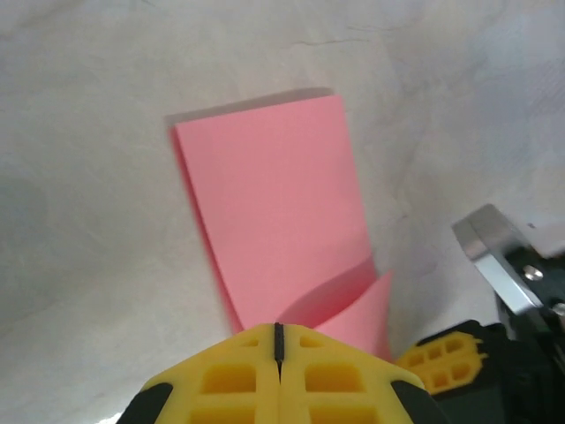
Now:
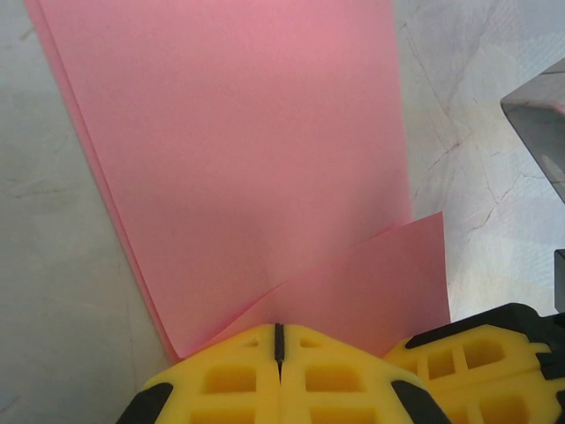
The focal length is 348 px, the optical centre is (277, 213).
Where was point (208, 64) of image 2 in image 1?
[261, 183]
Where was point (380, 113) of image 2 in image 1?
[350, 200]
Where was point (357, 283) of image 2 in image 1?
[339, 304]
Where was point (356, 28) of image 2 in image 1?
[334, 156]
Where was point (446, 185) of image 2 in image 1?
[398, 243]
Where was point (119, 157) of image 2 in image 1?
[222, 228]
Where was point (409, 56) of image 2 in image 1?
[367, 167]
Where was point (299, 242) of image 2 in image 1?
[304, 275]
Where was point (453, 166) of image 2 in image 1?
[402, 231]
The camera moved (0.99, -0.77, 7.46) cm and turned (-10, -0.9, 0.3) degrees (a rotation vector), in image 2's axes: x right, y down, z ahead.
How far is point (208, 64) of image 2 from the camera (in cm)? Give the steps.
In image 1: (261, 183)
Lens distortion: small
Without the rotation = (261, 183) rotated by (10, 0.9, -0.3) degrees = (266, 120)
Shift in x = 266 − 208 = 58 px
Pixels from centre = 266 − 277 = -11 px
Depth = (focal length × move right − pixels from centre × move ahead) / shift = (348 × 0.99 − (-11) × 7.46) / 58 = (344.52 − (-82.06)) / 58 = 426.58 / 58 = 7.4 cm
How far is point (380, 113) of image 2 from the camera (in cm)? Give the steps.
In image 1: (350, 200)
Lens distortion: small
Without the rotation = (350, 200) rotated by (10, 0.9, -0.3) degrees = (357, 138)
Shift in y = 138 − 113 = 25 px
Pixels from centre = 138 − 213 = -75 px
Depth = (focal length × move down − pixels from centre × move ahead) / shift = (348 × (-0.77) − (-75) × 7.46) / 25 = (-267.96 − (-559.5)) / 25 = 291.54 / 25 = 11.7 cm
